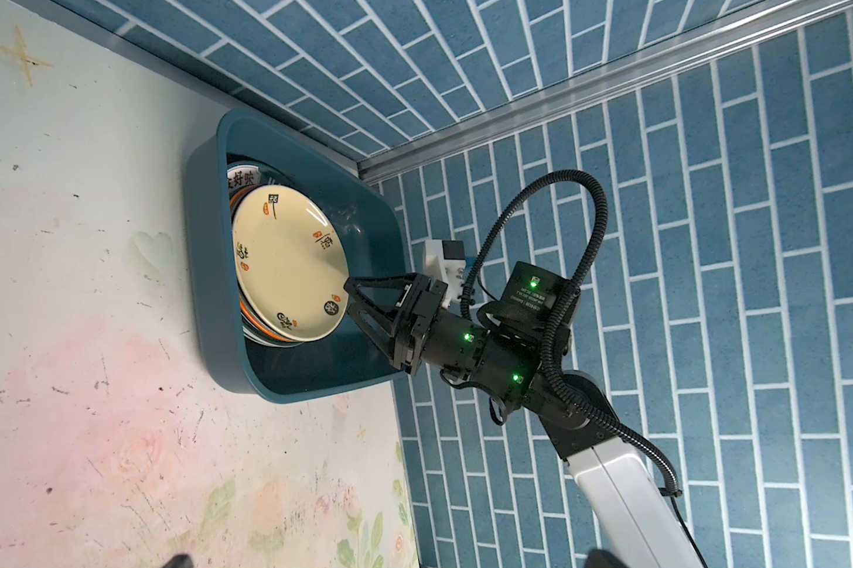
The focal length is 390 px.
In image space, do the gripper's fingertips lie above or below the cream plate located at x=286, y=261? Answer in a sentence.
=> In the 2D image, the gripper's fingertips are below the cream plate located at x=286, y=261.
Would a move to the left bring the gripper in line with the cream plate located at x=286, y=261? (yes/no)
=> yes
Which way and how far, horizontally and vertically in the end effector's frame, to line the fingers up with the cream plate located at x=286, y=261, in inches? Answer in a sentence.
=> The alignment correction needed for the cream plate located at x=286, y=261 in the gripper frame is 4.4 in to the left and 1.5 in down.
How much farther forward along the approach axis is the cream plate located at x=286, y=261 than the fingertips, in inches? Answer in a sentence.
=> Ignoring sideways offset, the cream plate located at x=286, y=261 is ahead of the fingertips along the gripper's axis by 13.7 in.
